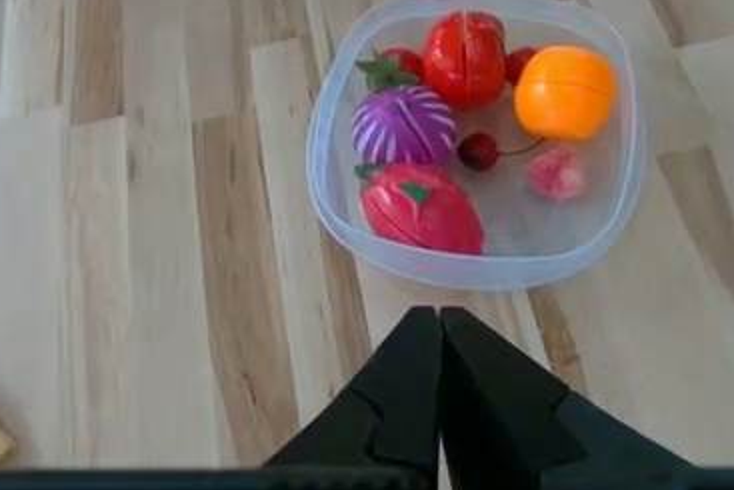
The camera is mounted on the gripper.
Viewing this photo the right way up, on which side of the red tomato at <467, 57> does the tupperware appear: left or right? Answer: left
If each object's y is its pixel distance from the top edge of the image, which is farther from zero, the red tomato at <467, 57> or the tupperware? Answer: the tupperware
If tape were laid horizontally from the left edge of the picture, which would it reach using less tape, the red tomato at <467, 57> or the tupperware? Answer: the tupperware
